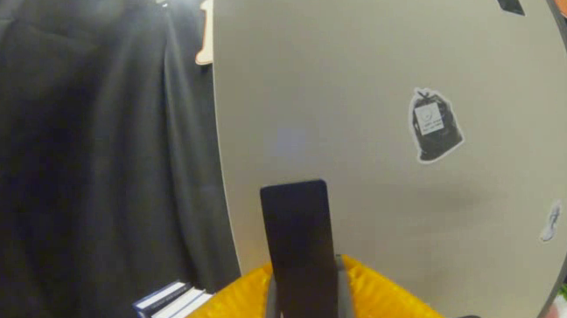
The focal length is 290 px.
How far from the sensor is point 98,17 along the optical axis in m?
0.65

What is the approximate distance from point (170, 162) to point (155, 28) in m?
0.56

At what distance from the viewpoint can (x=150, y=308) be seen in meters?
0.45

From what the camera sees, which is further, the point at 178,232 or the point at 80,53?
the point at 178,232

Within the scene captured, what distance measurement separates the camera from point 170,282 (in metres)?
0.77

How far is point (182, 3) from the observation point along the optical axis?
36.50 inches

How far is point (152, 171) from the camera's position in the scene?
822 mm

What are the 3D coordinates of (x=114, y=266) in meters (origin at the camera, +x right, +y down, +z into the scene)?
(-0.473, 0.342, 0.638)

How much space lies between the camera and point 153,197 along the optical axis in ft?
2.65

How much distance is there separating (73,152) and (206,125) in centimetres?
42.3

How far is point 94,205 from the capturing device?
638mm

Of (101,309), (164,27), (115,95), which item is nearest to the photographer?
(101,309)

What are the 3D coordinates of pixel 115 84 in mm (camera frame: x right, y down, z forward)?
(-512, -248, 734)

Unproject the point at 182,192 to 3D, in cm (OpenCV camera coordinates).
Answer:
(-32.2, 12.4, 86.9)

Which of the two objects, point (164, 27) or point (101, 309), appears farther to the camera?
point (164, 27)

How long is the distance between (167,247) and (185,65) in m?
0.68

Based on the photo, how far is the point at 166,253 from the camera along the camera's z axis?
79.6 cm

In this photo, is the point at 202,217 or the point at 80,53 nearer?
the point at 80,53

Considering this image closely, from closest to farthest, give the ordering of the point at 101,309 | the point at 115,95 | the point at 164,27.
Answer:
the point at 101,309 → the point at 115,95 → the point at 164,27

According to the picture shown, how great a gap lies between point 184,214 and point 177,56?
609mm

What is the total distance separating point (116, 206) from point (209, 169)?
1.034ft

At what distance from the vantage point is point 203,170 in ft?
2.84

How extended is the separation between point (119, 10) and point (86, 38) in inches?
7.88
